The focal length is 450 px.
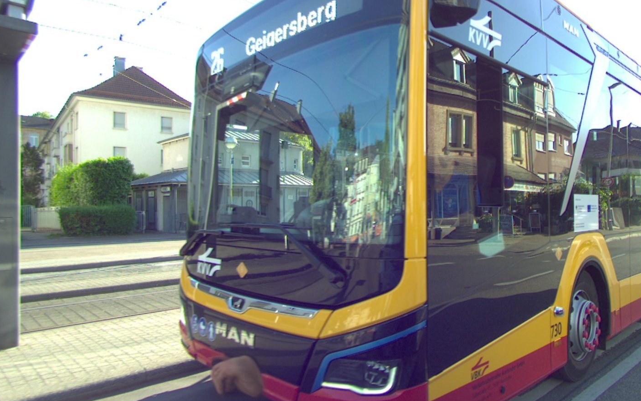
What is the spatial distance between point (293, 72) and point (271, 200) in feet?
6.00

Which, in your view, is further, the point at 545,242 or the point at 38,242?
the point at 38,242

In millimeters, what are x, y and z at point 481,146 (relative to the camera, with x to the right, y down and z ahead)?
(1234, -395, 3438)

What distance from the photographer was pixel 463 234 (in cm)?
307

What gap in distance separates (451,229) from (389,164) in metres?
0.99

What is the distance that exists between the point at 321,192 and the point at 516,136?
13.7 ft

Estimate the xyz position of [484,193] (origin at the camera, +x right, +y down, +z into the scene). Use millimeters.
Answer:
(1191, -50, 3277)

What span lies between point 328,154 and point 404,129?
1400 millimetres

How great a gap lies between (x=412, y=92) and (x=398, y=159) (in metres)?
0.33

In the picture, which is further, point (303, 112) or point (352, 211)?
point (303, 112)

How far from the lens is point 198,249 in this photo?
11.8 feet

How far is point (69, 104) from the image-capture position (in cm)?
4002

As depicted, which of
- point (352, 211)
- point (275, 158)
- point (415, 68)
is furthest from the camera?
point (275, 158)

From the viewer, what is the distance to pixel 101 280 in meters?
8.42

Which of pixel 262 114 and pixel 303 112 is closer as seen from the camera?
pixel 303 112

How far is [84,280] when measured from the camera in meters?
8.65

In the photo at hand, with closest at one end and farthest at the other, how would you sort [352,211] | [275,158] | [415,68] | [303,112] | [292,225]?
[415,68], [352,211], [292,225], [303,112], [275,158]

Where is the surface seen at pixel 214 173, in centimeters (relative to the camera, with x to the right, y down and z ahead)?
(-98, -24, 421)

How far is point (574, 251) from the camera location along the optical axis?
11.9ft

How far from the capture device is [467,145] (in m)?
3.45

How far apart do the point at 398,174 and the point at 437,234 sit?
93 centimetres

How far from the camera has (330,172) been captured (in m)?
3.50

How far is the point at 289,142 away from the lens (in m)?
4.84
